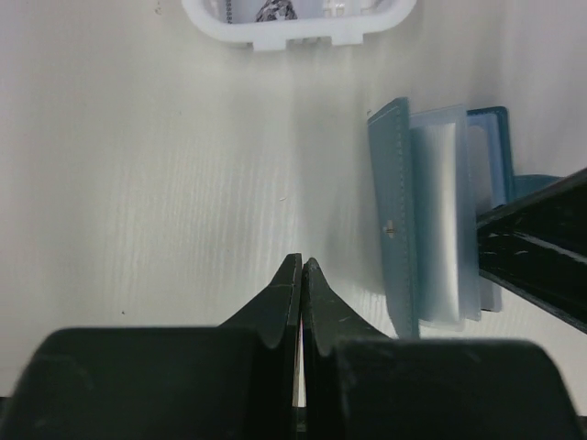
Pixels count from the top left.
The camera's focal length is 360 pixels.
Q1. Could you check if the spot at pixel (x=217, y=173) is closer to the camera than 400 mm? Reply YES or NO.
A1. YES

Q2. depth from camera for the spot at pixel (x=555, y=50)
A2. around 210 mm

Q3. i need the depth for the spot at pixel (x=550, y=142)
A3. around 216 mm

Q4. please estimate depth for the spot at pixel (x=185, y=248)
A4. around 201 mm

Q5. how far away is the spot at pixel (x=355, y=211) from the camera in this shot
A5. around 209 mm

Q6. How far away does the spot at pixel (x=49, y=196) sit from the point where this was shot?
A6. around 191 mm

